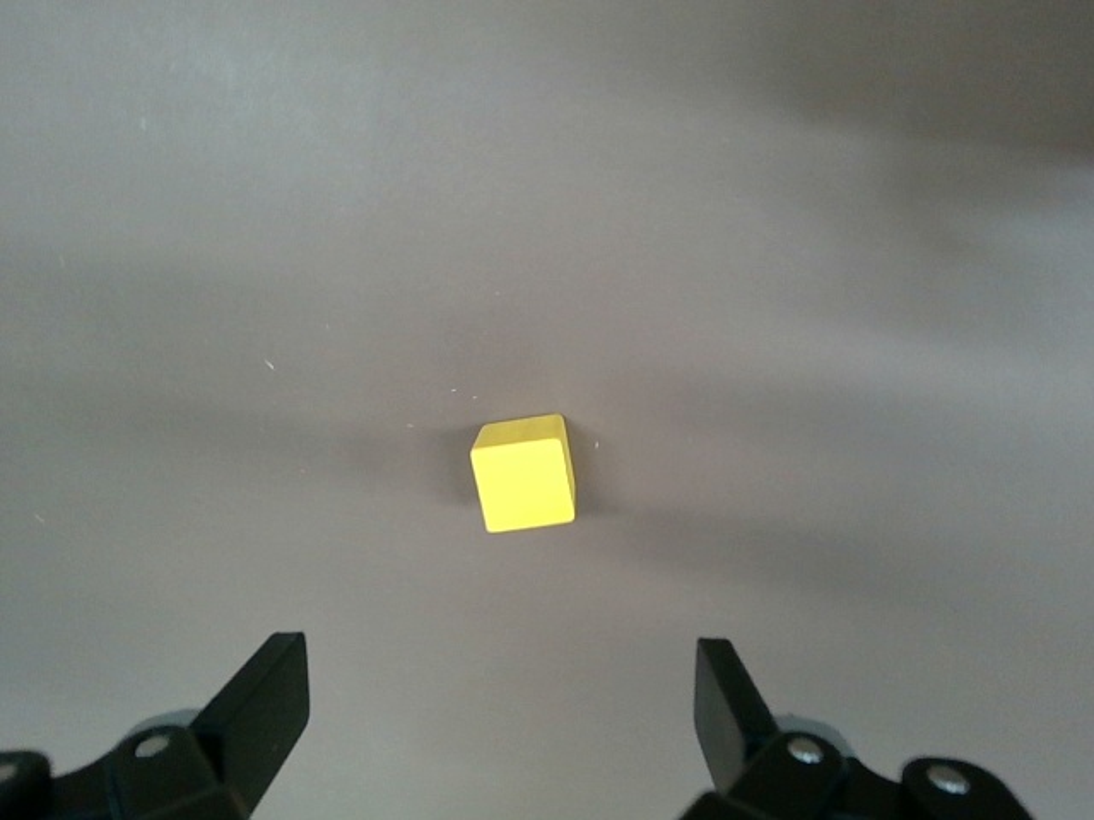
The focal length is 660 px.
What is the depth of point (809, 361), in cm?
37.7
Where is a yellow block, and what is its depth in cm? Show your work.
Pixel: (522, 465)
Edges: (476, 480), (572, 466)
Size in the image = sqrt((572 - 476)^2 + (480 - 466)^2) = 97 px
True size ≈ 5.2 cm
Depth = focal length * true size / size in the image = 660 * 5.2 / 97 = 35.4 cm
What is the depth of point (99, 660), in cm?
45.4
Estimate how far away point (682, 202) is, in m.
0.36
